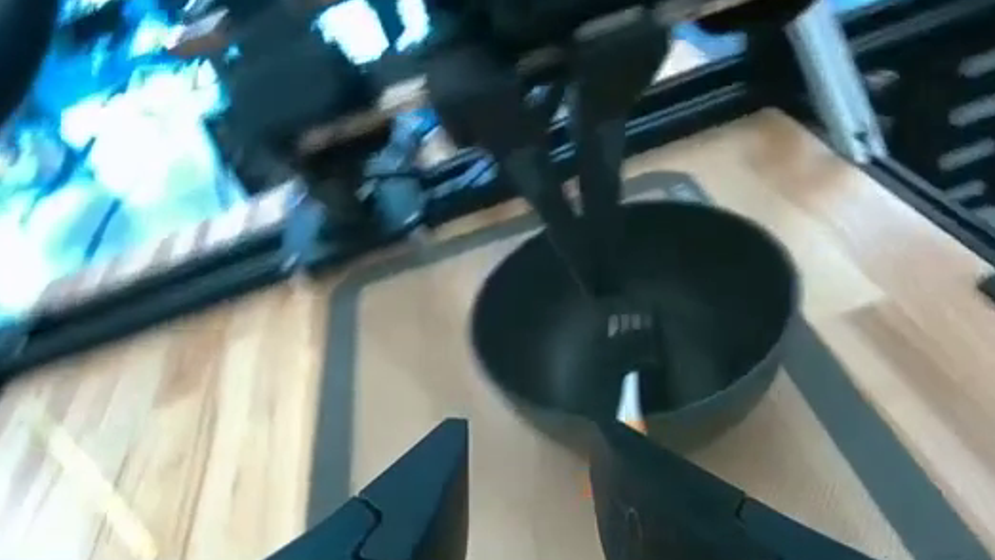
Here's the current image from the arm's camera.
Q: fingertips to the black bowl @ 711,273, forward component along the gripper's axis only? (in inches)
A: The black bowl @ 711,273 is 9 inches ahead.
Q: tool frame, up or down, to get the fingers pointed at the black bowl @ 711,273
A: You'd move down.
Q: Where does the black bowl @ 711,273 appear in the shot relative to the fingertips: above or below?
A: In the shot, the black bowl @ 711,273 is above the fingertips.
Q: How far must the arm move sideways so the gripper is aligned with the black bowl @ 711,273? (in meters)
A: Should be 0.11 meters right.
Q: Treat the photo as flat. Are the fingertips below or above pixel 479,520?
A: In the photo, the fingertips are above pixel 479,520.
